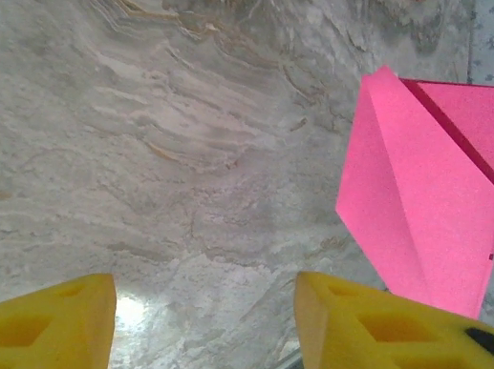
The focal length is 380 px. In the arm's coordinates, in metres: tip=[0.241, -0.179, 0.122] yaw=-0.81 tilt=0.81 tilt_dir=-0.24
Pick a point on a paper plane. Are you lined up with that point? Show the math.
Paper plane: pixel (418, 204)
Spot straight below the gripper: (47, 220)
Offset right in the image: about 0.186 m
Offset up in the image: about -0.003 m
Image right, in the arm's axes = (cos(yaw), sin(yaw)) = (cos(-0.81), sin(-0.81)) = (0.689, -0.724)
Image up, in the arm's axes = (-sin(yaw), cos(yaw)) = (0.724, 0.689)
Move = offset right * image right + offset up * image up = 0.186 * (0.689, -0.724) + (-0.003) * (0.724, 0.689) = (0.126, -0.137) m
New position = tip + move = (0.241, -0.179) + (0.126, -0.137) = (0.367, -0.316) m
Distance to move = sqrt(0.126^2 + (-0.137)^2) = 0.186 m
Lined up (within 0.02 m)? 0.186 >= 0.02, so no
